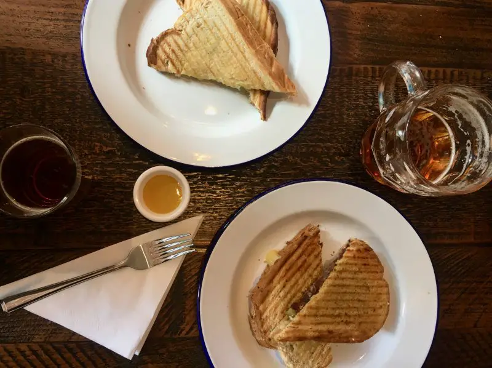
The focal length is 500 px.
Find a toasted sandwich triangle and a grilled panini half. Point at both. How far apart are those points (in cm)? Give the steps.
Toasted sandwich triangle: at (344, 301), depth ≈ 50.1 cm
Grilled panini half: at (284, 284), depth ≈ 50.0 cm
Gap across the image ≈ 6.3 cm
Depth gap = 50.1 − 50.0 = 0.1 cm
Total distance = √(gap across the image² + depth gap²) = √(6.3² + 0.1²) = 6.3 cm
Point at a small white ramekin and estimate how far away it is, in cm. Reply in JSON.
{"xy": [144, 182], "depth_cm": 49.8}
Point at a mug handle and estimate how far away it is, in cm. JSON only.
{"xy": [390, 82], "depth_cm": 52.8}
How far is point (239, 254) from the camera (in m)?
0.50
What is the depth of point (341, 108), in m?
0.54
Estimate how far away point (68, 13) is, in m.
0.51
